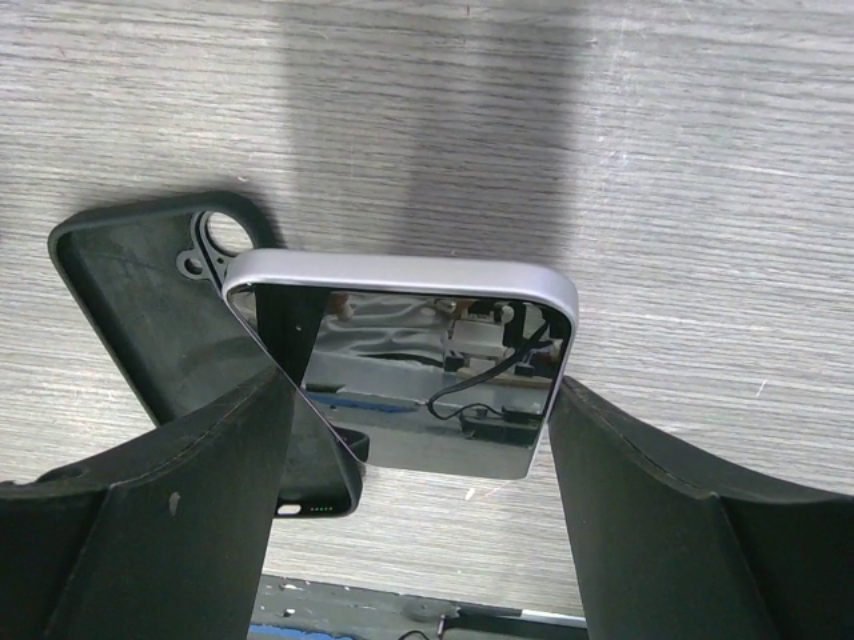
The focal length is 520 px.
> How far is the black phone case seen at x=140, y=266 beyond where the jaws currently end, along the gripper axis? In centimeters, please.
4.6
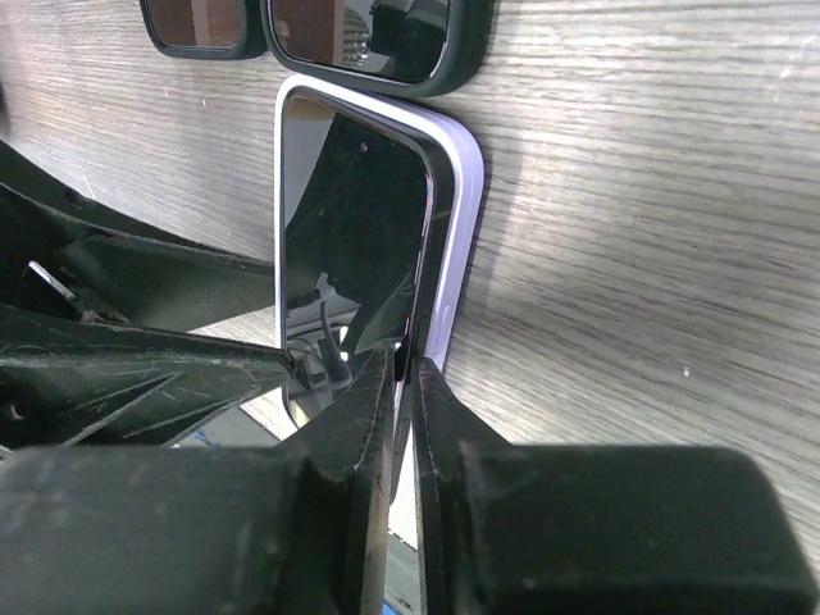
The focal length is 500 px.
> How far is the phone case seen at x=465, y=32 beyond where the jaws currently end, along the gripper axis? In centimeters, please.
3.3
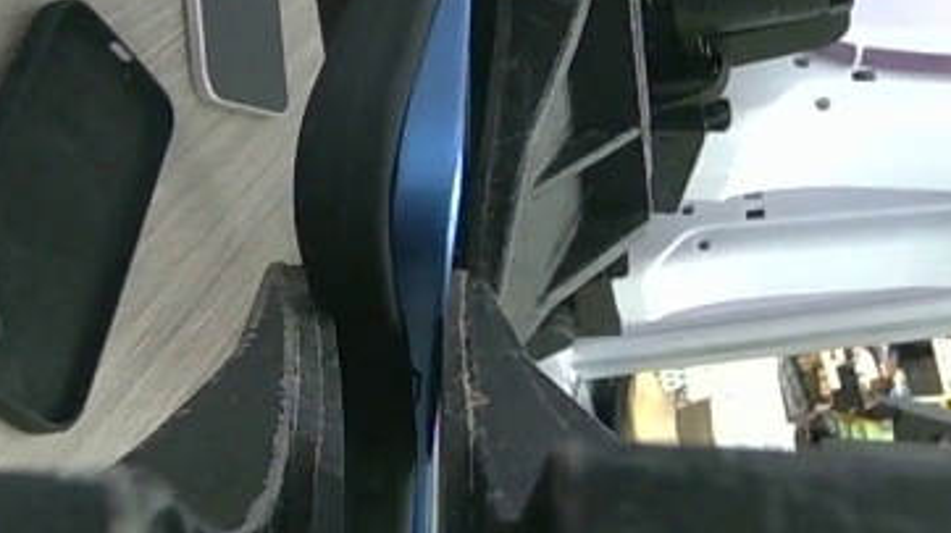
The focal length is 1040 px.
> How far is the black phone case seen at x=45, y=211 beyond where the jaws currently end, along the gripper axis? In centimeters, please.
13.7
